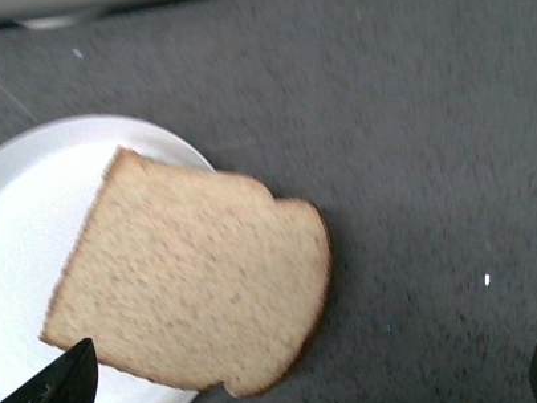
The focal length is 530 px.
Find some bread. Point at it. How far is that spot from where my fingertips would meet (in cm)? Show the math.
Where the fingertips would meet: pixel (302, 354), depth ≈ 10.0 cm
Bread: pixel (196, 276), depth ≈ 25.0 cm
Ahead = object depth − fingertip depth = 25.0 − 10.0 = 15.0 cm
Right of the fingertips ≈ -3.8 cm
Down from the fingertips ≈ -0.3 cm
Total distance = √(ahead² + right² + down²) = √(15.0² + (-3.8)² + (-0.3)²) = 15.5 cm
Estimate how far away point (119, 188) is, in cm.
28.2
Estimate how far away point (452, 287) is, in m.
0.261
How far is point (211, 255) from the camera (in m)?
0.251
